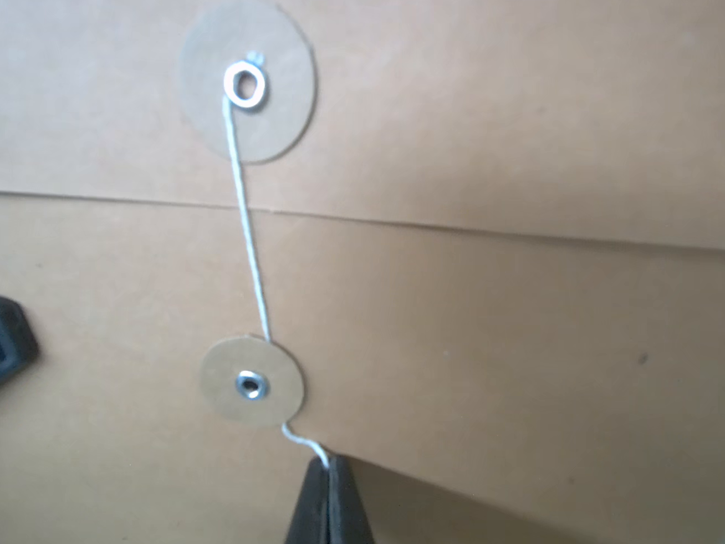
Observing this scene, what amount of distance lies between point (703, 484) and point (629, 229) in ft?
0.19

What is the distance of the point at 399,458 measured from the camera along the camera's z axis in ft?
0.29

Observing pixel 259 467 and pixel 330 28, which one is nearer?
pixel 330 28

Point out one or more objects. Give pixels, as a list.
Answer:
- string [251,258]

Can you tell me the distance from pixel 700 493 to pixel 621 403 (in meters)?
0.03

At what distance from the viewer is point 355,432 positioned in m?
0.09

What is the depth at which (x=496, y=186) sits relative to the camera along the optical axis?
6.4cm

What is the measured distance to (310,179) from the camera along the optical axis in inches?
2.56

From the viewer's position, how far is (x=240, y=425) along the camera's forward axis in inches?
3.41

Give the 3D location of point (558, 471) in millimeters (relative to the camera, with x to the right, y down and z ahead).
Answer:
(41, 40, 86)

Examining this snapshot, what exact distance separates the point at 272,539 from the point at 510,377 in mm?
76

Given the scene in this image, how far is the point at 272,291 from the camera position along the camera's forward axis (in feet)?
0.24

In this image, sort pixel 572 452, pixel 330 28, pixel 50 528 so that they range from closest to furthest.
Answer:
pixel 330 28 → pixel 572 452 → pixel 50 528

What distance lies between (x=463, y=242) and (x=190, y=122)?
0.170 ft

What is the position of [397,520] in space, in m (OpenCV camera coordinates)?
(0.008, 0.057, 0.095)

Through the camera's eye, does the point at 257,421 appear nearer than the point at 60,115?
No

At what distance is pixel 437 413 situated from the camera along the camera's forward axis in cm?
8.3

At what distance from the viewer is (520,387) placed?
7.8cm
